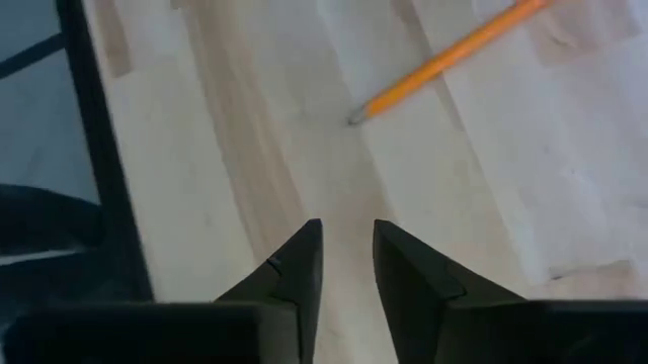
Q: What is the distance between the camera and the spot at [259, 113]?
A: Seen from the camera, the spot at [259, 113] lies at a depth of 18.1 cm.
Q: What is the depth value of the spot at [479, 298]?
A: The spot at [479, 298] has a depth from the camera of 6.0 cm.
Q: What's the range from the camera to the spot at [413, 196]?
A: In camera coordinates, the spot at [413, 196] has a depth of 16.2 cm.
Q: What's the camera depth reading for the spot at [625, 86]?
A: Looking through the camera, the spot at [625, 86] is about 14.8 cm away.
